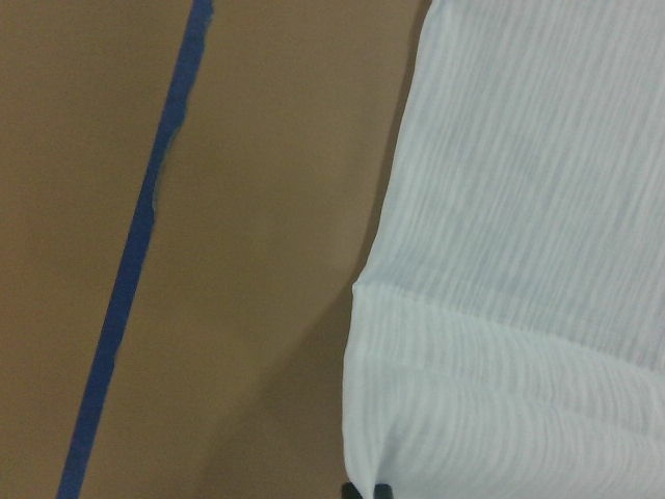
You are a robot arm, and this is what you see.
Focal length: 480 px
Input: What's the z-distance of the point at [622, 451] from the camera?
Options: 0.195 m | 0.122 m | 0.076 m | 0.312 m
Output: 0.195 m
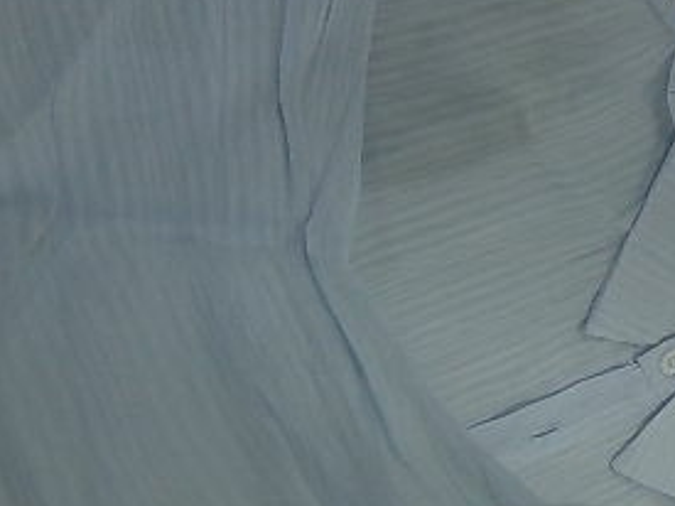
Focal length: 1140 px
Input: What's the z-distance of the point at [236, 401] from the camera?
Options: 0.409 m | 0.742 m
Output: 0.409 m
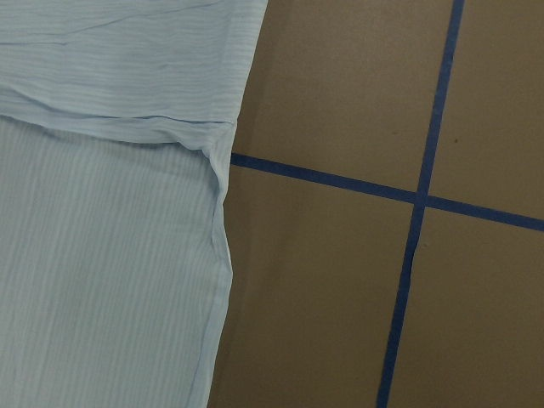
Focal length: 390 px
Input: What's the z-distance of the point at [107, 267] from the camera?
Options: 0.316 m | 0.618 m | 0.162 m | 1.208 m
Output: 0.316 m
